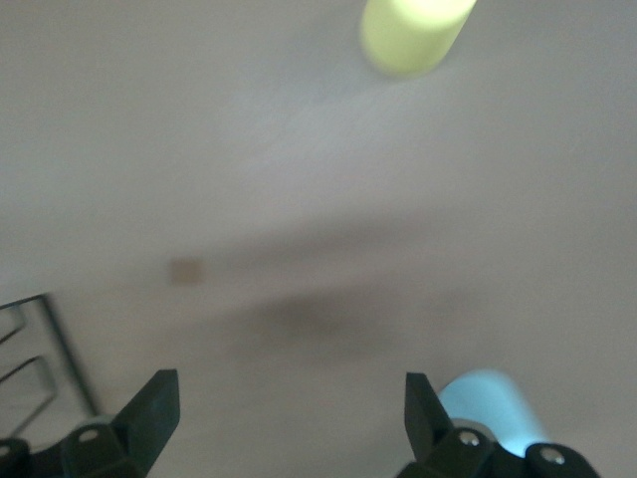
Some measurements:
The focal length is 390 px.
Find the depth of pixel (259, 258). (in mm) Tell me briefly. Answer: Pixel (259, 258) sits 343 millimetres from the camera.
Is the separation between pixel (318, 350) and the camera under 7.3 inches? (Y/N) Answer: N.
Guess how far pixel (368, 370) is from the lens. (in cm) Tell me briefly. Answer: From the lens, pixel (368, 370) is about 36.0 centimetres away.
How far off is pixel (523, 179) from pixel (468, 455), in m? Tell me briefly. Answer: The direct distance between pixel (468, 455) and pixel (523, 179) works out to 0.289 metres.
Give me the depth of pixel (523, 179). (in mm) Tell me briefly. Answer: Pixel (523, 179) sits 329 millimetres from the camera.
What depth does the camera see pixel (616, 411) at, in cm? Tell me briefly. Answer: Measured from the camera, pixel (616, 411) is 36.3 centimetres away.
